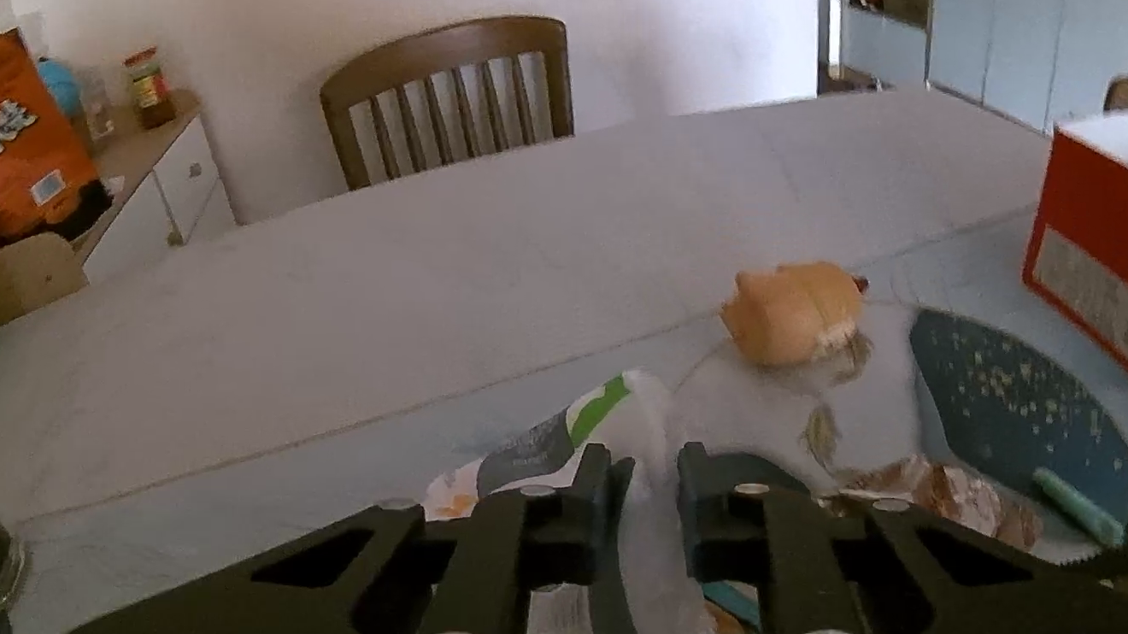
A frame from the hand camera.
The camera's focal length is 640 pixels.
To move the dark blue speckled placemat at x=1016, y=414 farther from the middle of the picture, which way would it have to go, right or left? right
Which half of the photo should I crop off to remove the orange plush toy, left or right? right
